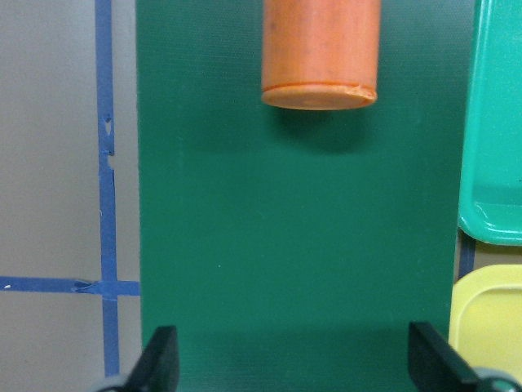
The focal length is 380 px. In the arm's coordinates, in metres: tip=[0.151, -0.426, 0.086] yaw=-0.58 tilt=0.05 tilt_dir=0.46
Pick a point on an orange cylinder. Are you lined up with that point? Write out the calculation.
Orange cylinder: pixel (320, 42)
Spot straight below the gripper: (286, 312)
Offset right in the picture: about 0.009 m
Offset up in the picture: about 0.111 m
Picture right, in the arm's axes = (cos(yaw), sin(yaw)) = (cos(-0.58), sin(-0.58)) = (0.836, -0.548)
Picture up, in the arm's axes = (-sin(yaw), cos(yaw)) = (0.548, 0.836)
Move = offset right * picture right + offset up * picture up = 0.009 * (0.836, -0.548) + 0.111 * (0.548, 0.836) = (0.068, 0.088) m
New position = tip + move = (0.151, -0.426) + (0.068, 0.088) = (0.219, -0.338) m
Distance to move = sqrt(0.068^2 + 0.088^2) = 0.111 m
Lined up (within 0.02 m)? 0.111 >= 0.02, so no
